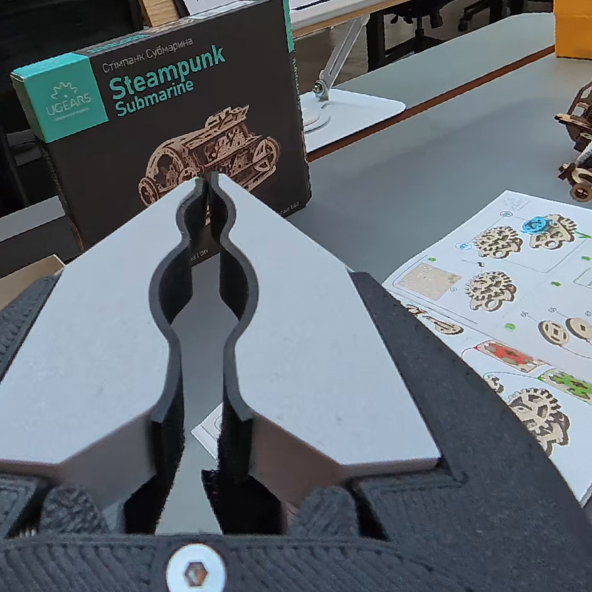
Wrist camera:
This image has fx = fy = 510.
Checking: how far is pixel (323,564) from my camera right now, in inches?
2.2 in.

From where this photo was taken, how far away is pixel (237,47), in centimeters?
It's roughly 32.3 cm from the lens.

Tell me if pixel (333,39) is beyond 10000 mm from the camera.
No

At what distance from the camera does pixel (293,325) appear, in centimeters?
It's roughly 8.7 cm from the lens.

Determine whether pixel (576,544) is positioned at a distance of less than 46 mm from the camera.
No

